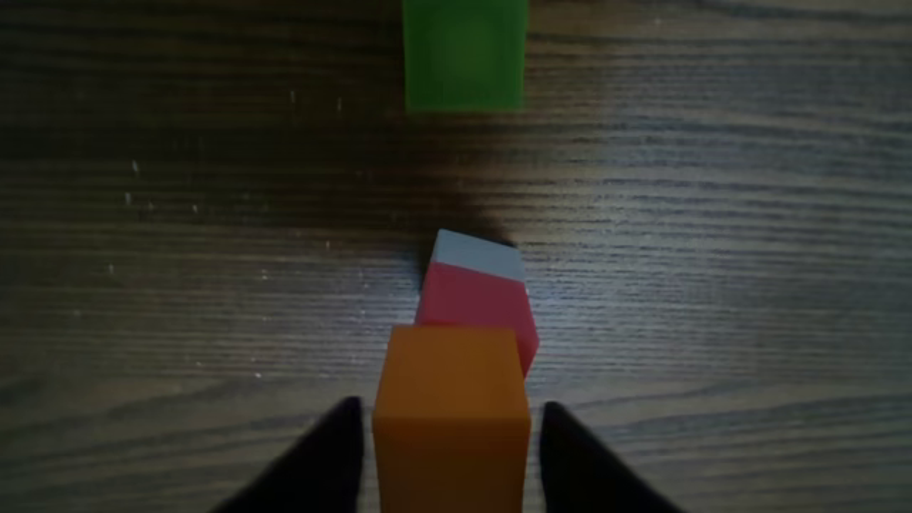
Operator: Nearer to the end effector: the orange cube near (451, 412) or the green cube near (463, 34)?
Robot: orange cube
